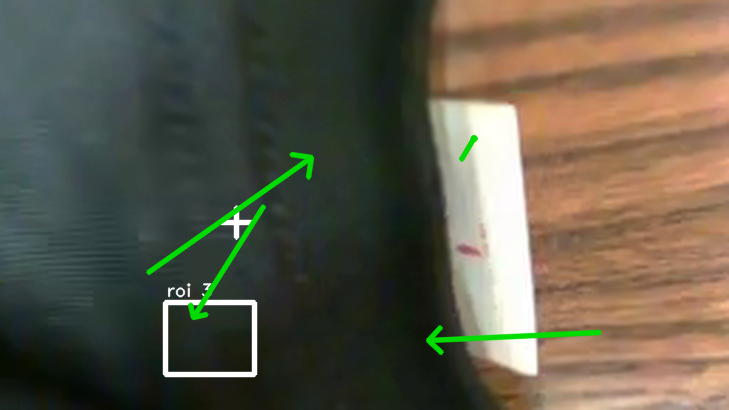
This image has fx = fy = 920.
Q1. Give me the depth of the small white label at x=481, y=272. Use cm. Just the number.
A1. 9.6

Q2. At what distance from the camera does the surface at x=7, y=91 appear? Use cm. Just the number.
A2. 8.9

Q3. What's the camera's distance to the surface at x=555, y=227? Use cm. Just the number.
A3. 9.4

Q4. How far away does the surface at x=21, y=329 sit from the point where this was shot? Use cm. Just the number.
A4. 9.5

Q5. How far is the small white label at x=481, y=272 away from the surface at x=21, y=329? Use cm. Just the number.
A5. 4.9

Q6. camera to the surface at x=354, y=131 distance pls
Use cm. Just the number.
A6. 9.1

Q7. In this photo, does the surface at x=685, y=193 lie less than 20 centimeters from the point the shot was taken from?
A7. Yes

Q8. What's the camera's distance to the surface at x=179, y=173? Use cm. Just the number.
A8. 9.0

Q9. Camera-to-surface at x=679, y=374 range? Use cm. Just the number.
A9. 9.7

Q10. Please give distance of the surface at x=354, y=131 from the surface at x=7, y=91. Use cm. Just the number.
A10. 3.5

